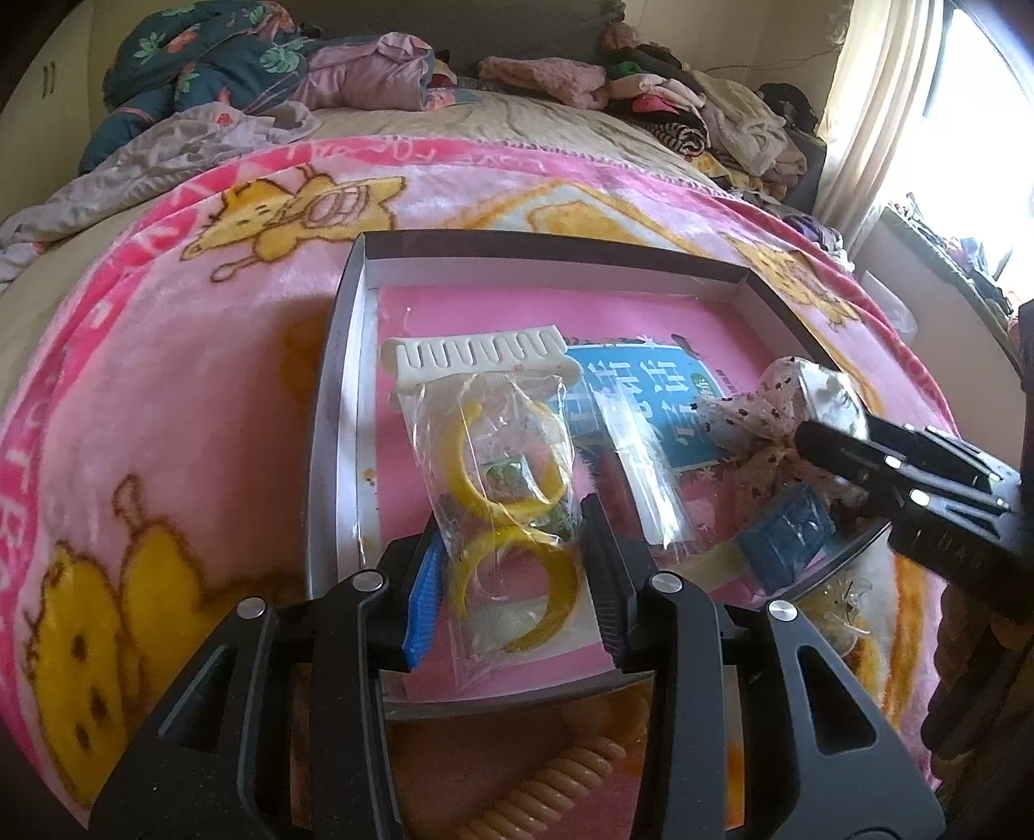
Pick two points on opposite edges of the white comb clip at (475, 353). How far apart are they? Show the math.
Physical size ≈ 7.1 cm
Endpoints: (384, 367), (565, 341)
Size in the image = √((565 − 384)² + (367 − 341)²) = 183 px
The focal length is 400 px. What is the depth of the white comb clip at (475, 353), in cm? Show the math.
Distance = focal length × physical size / size in the image = 400 × 7.1 / 183 = 15.5 cm
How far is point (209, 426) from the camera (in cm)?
14.2
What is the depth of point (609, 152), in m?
0.670
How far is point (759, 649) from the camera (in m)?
0.055
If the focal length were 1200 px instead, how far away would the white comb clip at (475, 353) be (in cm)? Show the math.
Distance = focal length × physical size / size in the image = 1200 × 7.1 / 183 = 46.6 cm
